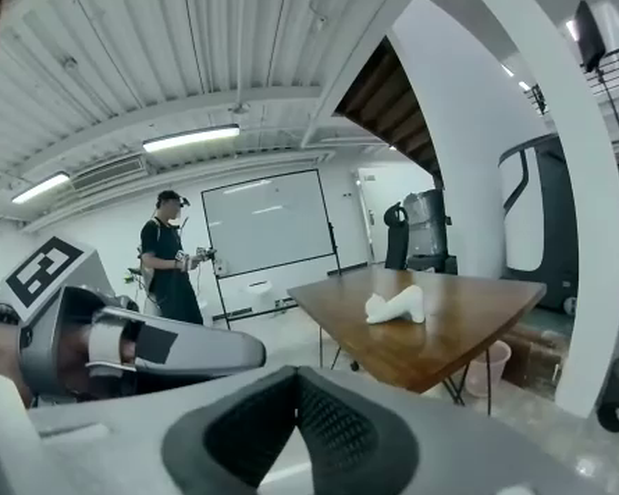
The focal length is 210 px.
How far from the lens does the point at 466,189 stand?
1.290 metres

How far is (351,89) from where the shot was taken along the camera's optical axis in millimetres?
2380

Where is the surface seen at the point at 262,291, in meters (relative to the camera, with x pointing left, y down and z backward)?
(0.730, 0.677, -3.144)

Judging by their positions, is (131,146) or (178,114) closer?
(178,114)

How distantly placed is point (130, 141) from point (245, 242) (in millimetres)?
2333

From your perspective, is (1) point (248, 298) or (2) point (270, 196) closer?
(2) point (270, 196)

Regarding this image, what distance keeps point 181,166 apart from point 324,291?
3610 millimetres

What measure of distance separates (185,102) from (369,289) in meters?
2.615

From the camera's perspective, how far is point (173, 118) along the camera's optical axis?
2126 mm

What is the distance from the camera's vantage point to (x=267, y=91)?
212.9cm

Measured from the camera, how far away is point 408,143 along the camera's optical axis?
2.863 meters

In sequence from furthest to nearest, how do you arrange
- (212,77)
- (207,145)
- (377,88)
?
(207,145)
(377,88)
(212,77)

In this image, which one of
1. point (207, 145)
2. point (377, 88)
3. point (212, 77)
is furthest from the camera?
point (207, 145)

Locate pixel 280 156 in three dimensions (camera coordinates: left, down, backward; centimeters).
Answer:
(48.4, -155.6, -341.7)

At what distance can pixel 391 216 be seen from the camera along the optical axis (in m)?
1.509

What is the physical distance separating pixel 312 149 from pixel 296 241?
2363 mm

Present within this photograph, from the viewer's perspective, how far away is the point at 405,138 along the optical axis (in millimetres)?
2853

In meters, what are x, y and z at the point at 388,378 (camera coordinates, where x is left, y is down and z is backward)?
(-0.130, 0.209, -0.292)

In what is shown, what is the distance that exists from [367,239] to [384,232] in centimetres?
41.6

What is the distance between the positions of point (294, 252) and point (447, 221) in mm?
1690

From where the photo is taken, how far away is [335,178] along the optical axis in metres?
4.065

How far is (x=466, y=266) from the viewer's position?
1.300m

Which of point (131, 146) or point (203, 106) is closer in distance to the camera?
point (203, 106)
